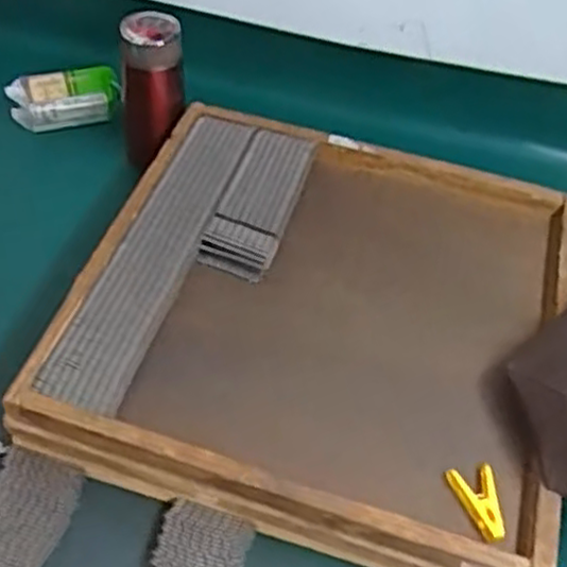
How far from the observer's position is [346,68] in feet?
3.118

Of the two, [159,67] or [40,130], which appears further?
[40,130]

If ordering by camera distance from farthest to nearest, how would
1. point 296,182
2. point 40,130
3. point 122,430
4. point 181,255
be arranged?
point 40,130, point 296,182, point 181,255, point 122,430

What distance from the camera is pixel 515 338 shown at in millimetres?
664

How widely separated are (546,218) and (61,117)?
0.549 meters

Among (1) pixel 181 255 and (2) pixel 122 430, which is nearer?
(2) pixel 122 430

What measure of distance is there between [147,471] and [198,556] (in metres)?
0.072

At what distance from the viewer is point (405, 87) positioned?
96.1 centimetres

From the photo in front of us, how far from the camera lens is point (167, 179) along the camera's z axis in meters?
0.739

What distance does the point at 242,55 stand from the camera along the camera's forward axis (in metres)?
0.931

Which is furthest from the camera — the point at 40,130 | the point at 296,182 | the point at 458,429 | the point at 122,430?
the point at 40,130

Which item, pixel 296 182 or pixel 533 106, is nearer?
pixel 296 182

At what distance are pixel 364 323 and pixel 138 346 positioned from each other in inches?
7.91

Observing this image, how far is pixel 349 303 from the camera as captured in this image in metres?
0.691

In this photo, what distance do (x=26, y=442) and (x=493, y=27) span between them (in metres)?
0.656

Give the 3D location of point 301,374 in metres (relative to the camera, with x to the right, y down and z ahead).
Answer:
(0.014, 0.076, 0.650)

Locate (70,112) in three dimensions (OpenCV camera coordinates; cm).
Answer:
(-25.0, -20.2, 89.8)

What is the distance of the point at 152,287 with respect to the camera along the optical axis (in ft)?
2.114

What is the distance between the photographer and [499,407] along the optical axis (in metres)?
0.623

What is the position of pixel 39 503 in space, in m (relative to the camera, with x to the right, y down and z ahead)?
(-0.186, 0.168, 0.578)

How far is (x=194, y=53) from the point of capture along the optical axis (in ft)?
2.988

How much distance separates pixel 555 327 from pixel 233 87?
0.506m

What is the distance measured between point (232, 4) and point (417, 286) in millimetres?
575
